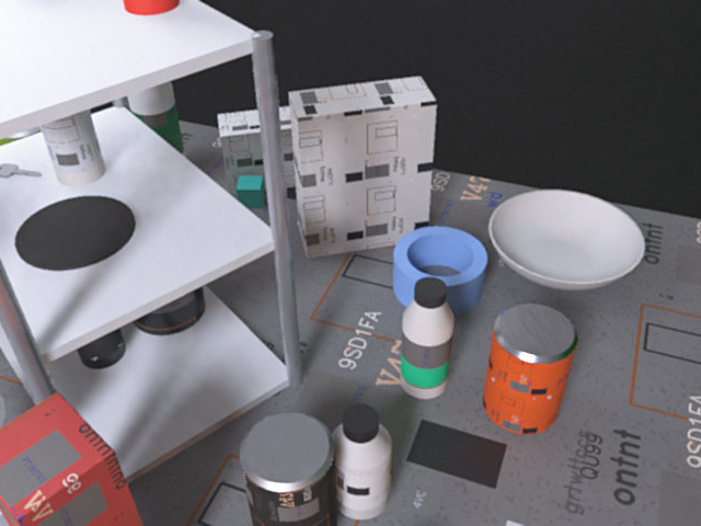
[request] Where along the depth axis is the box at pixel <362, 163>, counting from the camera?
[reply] 837 mm
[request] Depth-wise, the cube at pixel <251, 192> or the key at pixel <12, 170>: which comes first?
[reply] the key
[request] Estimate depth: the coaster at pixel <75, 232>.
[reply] 637 mm
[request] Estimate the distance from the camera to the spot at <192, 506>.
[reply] 651 mm
